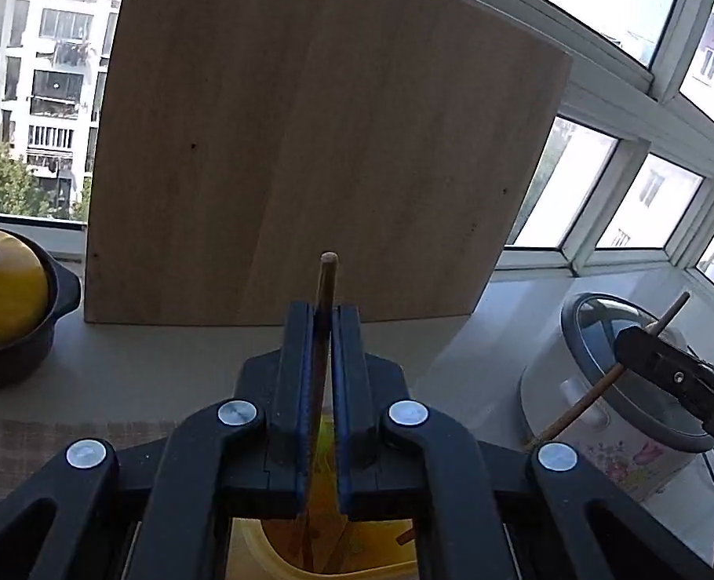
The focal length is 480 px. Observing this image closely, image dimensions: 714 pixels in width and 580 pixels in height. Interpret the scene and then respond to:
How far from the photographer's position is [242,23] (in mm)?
355

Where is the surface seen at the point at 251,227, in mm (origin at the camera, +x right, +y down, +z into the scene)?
(-107, -62, 480)

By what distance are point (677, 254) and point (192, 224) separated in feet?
5.155

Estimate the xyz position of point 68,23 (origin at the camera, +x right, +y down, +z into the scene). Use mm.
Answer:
(-294, -259, 370)

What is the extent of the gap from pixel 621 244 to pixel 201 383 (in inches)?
47.10

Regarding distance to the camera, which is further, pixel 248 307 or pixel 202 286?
pixel 248 307

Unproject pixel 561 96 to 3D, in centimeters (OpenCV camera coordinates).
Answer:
(28.7, -25.1, 58.4)

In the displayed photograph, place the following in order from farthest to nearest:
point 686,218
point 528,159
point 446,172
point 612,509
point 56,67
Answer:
point 686,218, point 528,159, point 446,172, point 56,67, point 612,509

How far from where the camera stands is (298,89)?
1.364ft

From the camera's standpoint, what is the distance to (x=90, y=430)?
36.7 centimetres

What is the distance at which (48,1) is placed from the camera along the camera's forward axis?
1.124 ft

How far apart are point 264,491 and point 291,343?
1.48 inches

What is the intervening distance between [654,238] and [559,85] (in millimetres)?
1028

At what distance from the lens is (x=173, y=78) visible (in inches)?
14.04

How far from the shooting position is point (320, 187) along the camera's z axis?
49.0 cm

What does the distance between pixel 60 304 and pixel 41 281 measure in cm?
3.1

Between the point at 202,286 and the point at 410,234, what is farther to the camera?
the point at 410,234

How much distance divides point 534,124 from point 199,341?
1.630ft

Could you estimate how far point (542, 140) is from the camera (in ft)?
2.005

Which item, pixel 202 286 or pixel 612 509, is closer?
pixel 612 509

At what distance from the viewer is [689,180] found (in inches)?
48.17

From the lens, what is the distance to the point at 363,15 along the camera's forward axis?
0.399m

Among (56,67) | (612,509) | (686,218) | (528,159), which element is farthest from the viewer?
(686,218)
